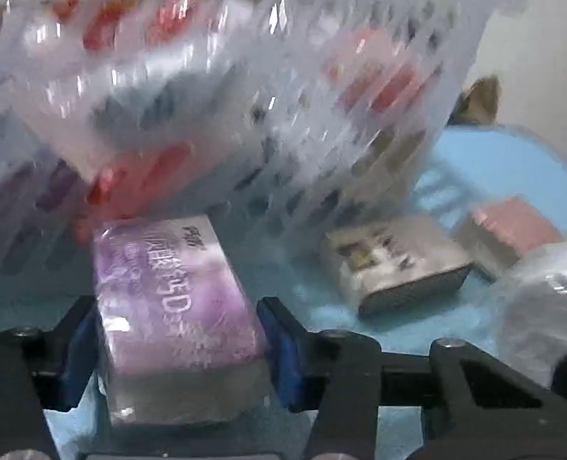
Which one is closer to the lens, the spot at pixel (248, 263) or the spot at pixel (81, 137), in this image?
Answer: spot at pixel (81, 137)
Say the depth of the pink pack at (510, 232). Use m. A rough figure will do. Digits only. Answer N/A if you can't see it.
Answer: 0.22
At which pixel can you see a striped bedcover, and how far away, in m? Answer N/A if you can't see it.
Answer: N/A
